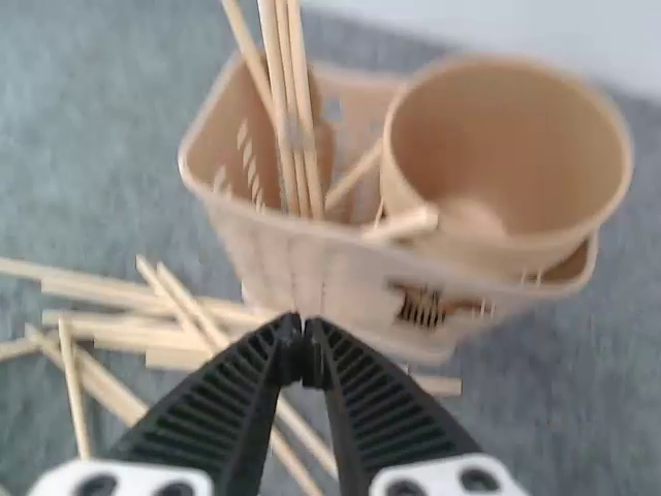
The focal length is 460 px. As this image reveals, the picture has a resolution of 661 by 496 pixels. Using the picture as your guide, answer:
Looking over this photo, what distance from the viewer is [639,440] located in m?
0.285

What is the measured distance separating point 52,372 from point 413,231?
0.826 ft

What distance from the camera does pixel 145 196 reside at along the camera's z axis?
33.3cm

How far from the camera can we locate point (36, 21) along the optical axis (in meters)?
0.398

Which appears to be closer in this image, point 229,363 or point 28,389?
point 229,363

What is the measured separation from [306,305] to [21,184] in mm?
228

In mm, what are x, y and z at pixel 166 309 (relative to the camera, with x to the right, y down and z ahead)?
(-110, 39, 296)

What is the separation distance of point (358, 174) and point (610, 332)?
209mm

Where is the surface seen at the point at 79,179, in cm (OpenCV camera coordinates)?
(-18.8, -5.0, 33.5)

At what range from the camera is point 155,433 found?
84 mm

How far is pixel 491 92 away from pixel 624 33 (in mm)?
292

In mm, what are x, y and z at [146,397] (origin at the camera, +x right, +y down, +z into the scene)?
(-116, 88, 278)

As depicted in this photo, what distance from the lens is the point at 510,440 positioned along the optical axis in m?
0.281

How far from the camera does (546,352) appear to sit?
30.4 centimetres

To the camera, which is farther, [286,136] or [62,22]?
[62,22]

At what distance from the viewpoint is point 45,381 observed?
27.8 cm

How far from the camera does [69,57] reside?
0.382 meters

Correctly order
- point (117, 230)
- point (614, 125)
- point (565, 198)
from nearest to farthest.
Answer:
point (614, 125), point (565, 198), point (117, 230)

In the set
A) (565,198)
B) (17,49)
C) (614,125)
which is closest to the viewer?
(614,125)

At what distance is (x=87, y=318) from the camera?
0.292 meters

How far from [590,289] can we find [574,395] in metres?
0.075

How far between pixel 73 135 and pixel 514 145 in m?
0.318

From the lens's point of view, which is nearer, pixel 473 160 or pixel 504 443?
pixel 473 160
